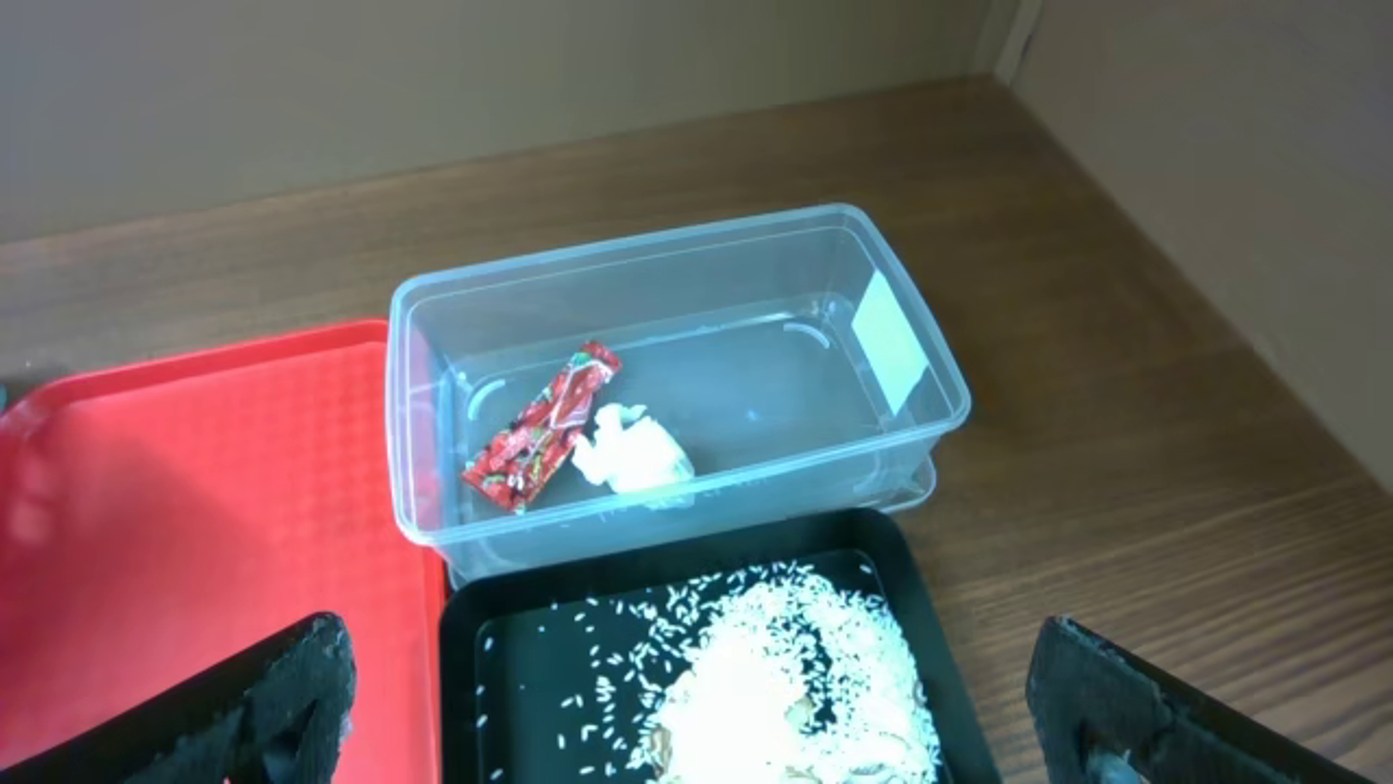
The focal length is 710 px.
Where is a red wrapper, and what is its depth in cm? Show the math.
Pixel: (510, 469)
Opposite edges: (487, 497), (613, 353)
Size in the image = √((613 - 487)² + (497 - 353)²) = 191 px
True size ≈ 13.2 cm
Depth = focal length × true size / size in the image = 710 × 13.2 / 191 = 49.1 cm
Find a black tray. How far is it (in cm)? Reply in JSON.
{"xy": [510, 682], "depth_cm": 39.9}
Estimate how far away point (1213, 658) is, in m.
0.41
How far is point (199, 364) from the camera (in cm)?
51.6
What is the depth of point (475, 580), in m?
0.41
